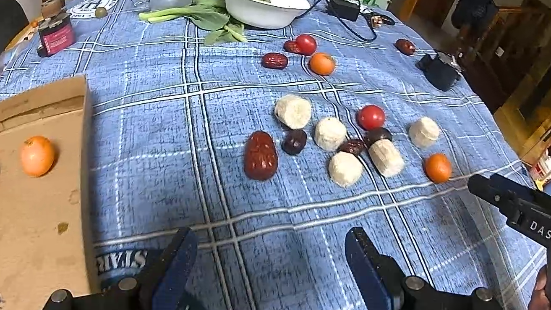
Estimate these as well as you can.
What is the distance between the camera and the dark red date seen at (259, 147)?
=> around 8.0 in
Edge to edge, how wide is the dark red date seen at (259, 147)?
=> around 1.0 in
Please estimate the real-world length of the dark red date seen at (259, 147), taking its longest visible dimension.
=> around 1.6 in
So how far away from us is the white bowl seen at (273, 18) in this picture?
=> around 13.6 in
